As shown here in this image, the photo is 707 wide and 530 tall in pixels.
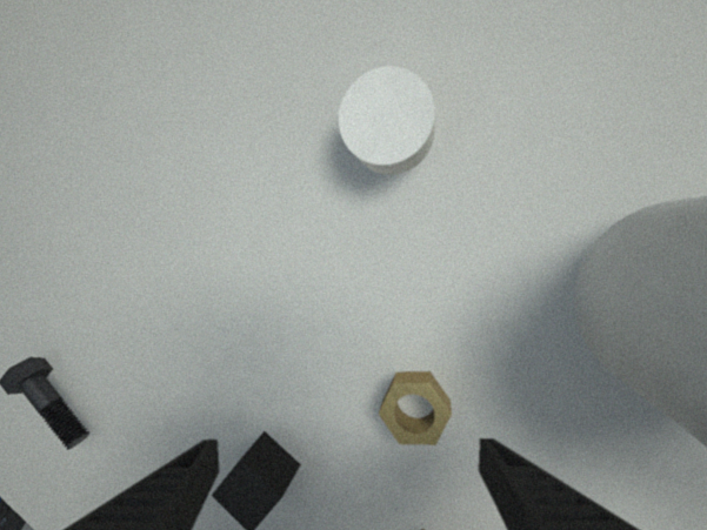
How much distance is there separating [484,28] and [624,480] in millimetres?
187

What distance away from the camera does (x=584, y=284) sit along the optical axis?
14.3 centimetres

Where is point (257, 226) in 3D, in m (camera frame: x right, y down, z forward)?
(-0.046, -0.018, 0.177)

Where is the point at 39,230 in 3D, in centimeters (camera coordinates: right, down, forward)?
(-17.3, -1.9, 20.4)

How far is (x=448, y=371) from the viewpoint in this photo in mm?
164

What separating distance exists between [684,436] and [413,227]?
0.426 ft

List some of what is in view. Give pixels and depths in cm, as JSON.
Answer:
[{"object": "cylinder", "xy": [388, 120], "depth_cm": 13.7}, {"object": "bolt", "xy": [44, 398], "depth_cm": 19.6}, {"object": "block", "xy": [257, 482], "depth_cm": 16.1}, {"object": "nut", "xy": [407, 423], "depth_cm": 16.3}]

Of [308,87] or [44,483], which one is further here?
[44,483]

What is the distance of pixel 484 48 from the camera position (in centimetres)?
15.1

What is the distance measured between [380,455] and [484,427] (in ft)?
0.16

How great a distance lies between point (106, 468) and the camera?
20.7 centimetres

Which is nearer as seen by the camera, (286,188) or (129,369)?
(286,188)

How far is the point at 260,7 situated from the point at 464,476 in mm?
227

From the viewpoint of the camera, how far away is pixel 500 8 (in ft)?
0.49

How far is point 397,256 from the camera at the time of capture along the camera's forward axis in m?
0.17

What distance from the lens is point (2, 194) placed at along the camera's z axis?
8.17 inches

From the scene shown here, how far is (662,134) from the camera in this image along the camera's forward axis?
5.56 inches
